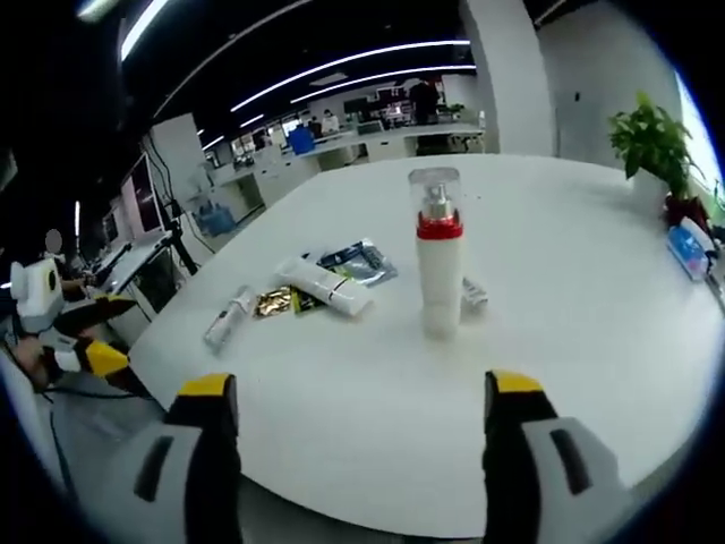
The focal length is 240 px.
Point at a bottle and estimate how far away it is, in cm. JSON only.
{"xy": [434, 186], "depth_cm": 15.9}
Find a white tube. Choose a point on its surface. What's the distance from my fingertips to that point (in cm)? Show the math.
Where the fingertips would meet: pixel (380, 367), depth ≈ 12.8 cm
White tube: pixel (338, 291), depth ≈ 29.8 cm
Ahead = object depth − fingertip depth = 29.8 − 12.8 = 17.0 cm
Right of the fingertips ≈ -4.0 cm
Down from the fingertips ≈ -2.9 cm
Straight-line distance = √(ahead² + right² + down²) = √(17.0² + (-4.0)² + (-2.9)²) = 17.7 cm
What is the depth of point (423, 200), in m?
0.171
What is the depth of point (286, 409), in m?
0.206
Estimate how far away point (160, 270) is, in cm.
150.1
